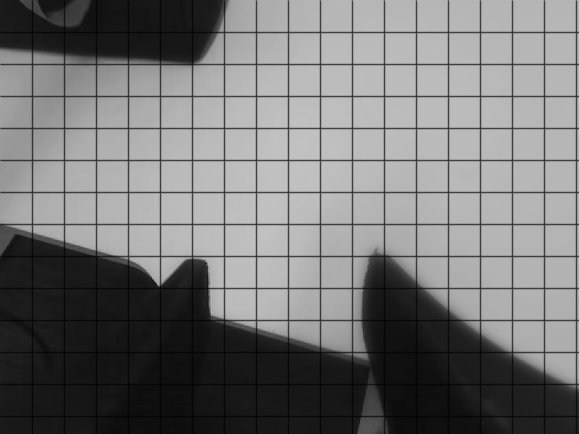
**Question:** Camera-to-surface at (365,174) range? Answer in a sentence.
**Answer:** In this image, the depth of the surface at (365,174) is roughly 0.376 m.

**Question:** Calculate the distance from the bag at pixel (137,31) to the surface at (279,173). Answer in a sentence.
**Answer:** A string stretched from the bag at pixel (137,31) to the surface at (279,173) would measure 0.206 m.

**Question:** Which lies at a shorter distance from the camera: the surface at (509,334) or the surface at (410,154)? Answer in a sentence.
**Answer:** Comparing the surface at (509,334) and the surface at (410,154), the smaller distance from the camera belongs to the surface at (509,334).

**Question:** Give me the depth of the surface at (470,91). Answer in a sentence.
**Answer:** The camera sees the surface at (470,91) at a depth of 0.418 m.

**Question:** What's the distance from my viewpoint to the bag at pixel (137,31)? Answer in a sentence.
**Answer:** Relative to the camera, the bag at pixel (137,31) sits at a depth of 0.434 m.

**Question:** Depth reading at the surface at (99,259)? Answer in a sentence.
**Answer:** The distance between the lens and the surface at (99,259) is 0.343 m.

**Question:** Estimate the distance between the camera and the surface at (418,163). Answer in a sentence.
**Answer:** The photo places the surface at (418,163) at a depth of 0.381 m.

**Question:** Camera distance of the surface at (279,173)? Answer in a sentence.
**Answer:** The camera is separated from the surface at (279,173) by 0.379 m.

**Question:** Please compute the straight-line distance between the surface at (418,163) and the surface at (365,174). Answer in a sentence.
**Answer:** The vector from the surface at (418,163) to the surface at (365,174) has a length of 0.047 m.

